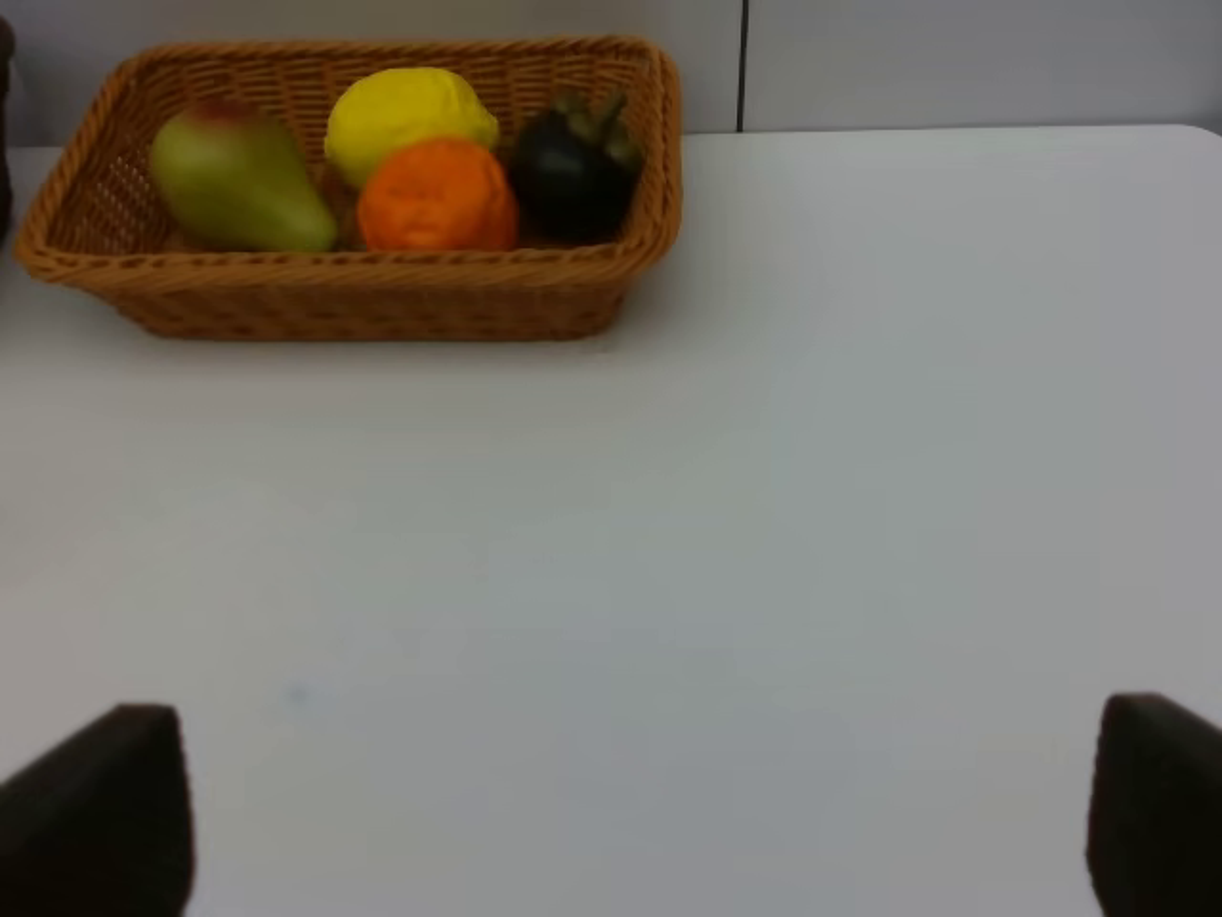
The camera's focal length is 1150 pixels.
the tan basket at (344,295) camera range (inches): 20
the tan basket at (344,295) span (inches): 12
